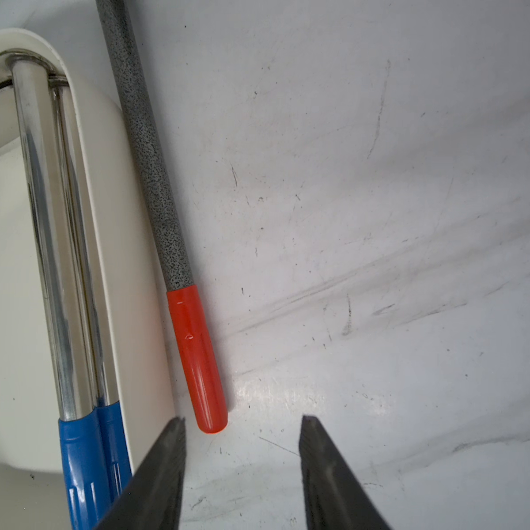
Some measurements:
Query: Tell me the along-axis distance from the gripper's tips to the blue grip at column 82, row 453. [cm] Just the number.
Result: 6.8
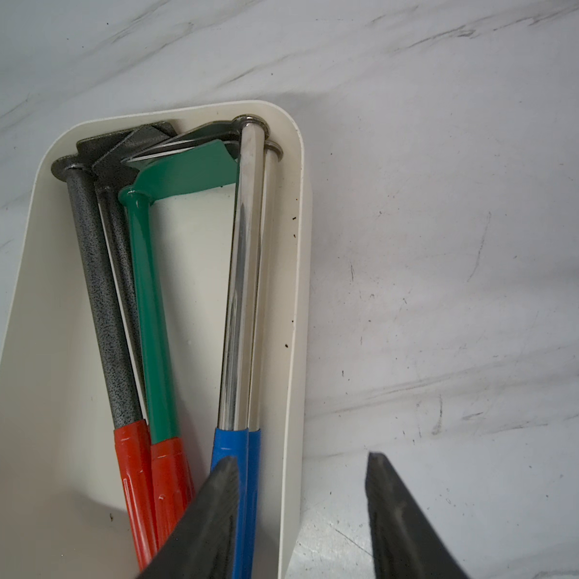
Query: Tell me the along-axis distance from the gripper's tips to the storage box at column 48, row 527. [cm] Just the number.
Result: 10.7
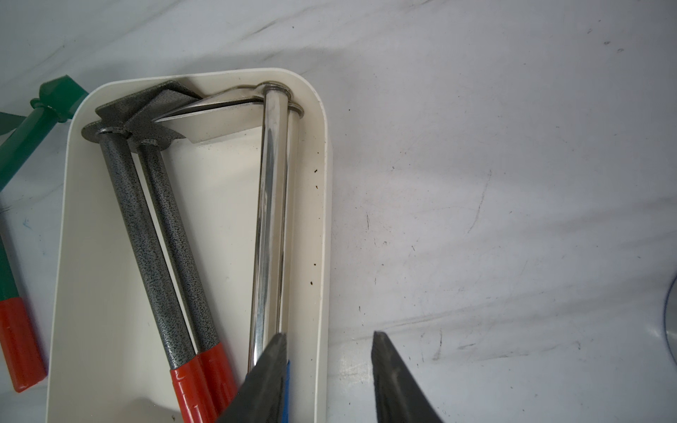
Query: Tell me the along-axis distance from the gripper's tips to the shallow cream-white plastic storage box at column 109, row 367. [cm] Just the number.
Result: 9.8
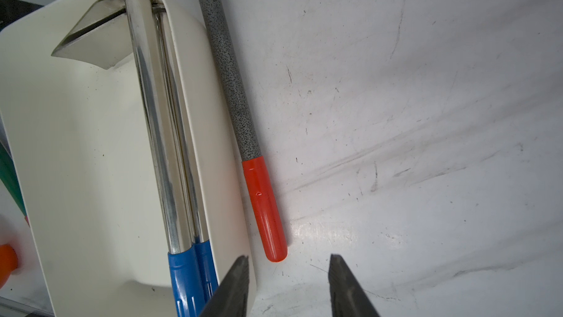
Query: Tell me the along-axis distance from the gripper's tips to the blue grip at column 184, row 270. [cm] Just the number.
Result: 7.1
